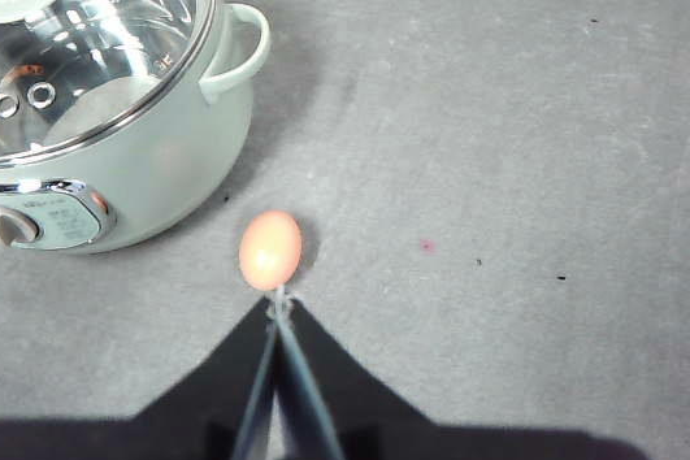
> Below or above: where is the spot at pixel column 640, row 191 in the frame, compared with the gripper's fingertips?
Above
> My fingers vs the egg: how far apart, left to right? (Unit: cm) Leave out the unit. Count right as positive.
-0.9
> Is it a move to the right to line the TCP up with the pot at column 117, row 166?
Nope
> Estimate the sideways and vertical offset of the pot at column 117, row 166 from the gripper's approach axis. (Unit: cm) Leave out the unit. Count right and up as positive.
(-10.2, -4.1)
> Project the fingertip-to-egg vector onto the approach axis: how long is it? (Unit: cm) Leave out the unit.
23.9
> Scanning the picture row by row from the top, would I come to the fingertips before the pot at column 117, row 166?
Nope
